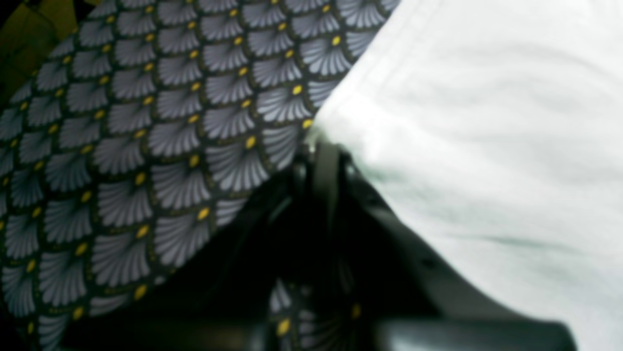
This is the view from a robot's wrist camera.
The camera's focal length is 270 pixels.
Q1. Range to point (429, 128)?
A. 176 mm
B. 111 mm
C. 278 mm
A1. B

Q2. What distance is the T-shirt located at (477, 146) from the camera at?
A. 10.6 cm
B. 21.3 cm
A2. A

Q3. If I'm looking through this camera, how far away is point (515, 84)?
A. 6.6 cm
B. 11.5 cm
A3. B

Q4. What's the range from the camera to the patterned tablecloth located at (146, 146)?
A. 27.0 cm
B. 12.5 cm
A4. B

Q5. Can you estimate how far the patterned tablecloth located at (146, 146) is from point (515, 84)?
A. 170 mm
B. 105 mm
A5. A

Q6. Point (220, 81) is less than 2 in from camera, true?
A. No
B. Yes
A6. A

